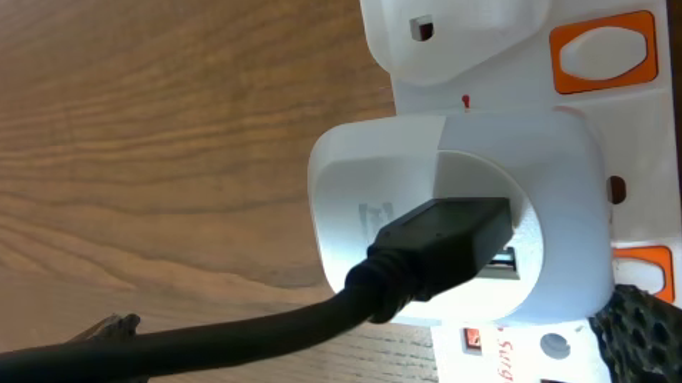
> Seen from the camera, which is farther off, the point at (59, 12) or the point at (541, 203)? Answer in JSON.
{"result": "point at (59, 12)"}
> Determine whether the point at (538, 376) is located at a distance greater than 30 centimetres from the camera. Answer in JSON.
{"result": false}
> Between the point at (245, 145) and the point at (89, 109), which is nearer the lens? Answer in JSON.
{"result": "point at (245, 145)"}
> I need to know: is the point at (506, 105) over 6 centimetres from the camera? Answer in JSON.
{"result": true}
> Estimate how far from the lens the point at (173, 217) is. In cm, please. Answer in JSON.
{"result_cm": 24.0}
